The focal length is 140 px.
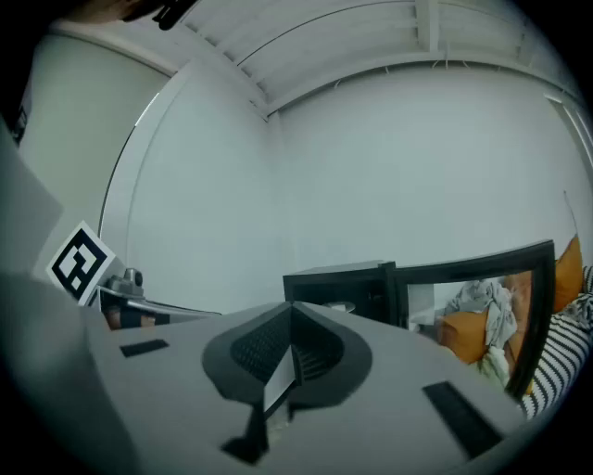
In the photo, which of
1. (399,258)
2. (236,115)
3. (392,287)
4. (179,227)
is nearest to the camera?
(392,287)

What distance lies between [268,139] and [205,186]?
1.003 meters

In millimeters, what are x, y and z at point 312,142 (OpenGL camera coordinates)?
(136, 822, -1096)

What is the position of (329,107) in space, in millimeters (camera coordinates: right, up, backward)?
(312, 1251, -1059)

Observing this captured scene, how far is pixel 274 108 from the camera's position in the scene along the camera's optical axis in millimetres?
1306

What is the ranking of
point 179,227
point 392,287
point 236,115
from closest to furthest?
point 392,287 < point 179,227 < point 236,115

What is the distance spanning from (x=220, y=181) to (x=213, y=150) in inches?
9.07

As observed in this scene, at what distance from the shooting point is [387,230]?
0.780 meters

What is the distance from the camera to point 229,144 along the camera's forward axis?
0.864 metres

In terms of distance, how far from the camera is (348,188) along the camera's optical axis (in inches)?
36.09

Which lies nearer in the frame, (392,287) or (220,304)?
(392,287)

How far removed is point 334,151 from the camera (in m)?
0.991

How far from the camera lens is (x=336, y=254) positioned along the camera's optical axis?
91.0 cm

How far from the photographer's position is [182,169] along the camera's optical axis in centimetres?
56.3

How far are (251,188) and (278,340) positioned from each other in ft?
3.363

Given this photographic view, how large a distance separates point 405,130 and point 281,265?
140.4 centimetres

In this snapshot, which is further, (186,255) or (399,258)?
(399,258)

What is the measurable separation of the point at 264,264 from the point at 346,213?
64.6 cm

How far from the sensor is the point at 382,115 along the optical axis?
0.825 metres

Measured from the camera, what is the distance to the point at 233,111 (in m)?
0.954

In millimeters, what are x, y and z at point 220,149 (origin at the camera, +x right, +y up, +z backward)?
(-520, 579, -786)

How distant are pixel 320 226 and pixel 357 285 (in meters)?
0.542

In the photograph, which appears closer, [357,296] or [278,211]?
[357,296]
